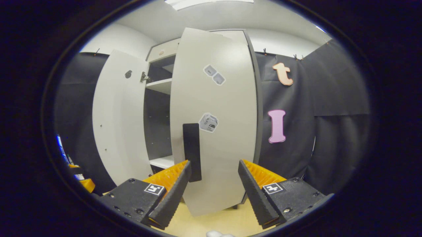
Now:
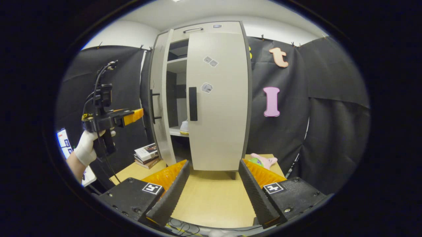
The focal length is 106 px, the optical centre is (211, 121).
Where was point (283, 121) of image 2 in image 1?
[289, 145]
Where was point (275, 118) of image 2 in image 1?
[281, 143]
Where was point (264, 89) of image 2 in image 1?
[269, 113]
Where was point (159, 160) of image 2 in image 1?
hidden
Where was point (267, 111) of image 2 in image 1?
[273, 137]
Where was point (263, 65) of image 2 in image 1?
[267, 84]
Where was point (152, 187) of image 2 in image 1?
on the gripper
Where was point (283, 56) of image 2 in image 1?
[287, 72]
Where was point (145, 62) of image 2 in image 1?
hidden
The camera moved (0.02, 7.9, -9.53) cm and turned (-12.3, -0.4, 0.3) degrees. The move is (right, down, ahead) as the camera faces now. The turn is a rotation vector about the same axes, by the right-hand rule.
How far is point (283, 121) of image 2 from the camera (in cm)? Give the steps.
In image 1: (289, 145)
Lens distortion: too large to triangulate
Estimated depth ≈ 86.1 cm
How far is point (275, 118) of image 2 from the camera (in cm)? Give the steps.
In image 1: (281, 143)
Lens distortion: too large to triangulate
Estimated depth ≈ 88.2 cm
